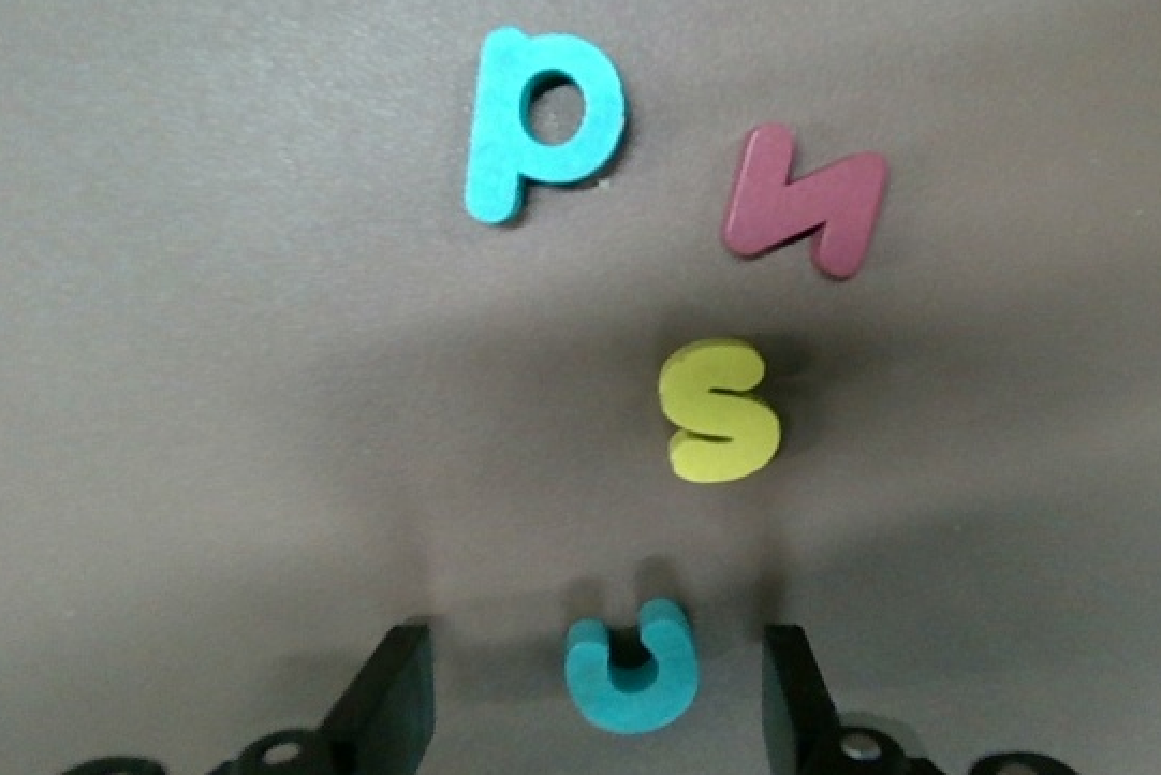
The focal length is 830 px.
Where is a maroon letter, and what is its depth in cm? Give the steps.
Pixel: (807, 202)
Endpoints: (734, 183), (874, 225)
Size in pixels = √((874 − 734)² + (225 − 183)²) = 146 px
True size ≈ 2.5 cm
Depth = focal length × true size ÷ size in pixels = 830 × 2.5 ÷ 146 = 14.2 cm
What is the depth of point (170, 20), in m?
0.137
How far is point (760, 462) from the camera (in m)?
0.147
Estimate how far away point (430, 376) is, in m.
0.148
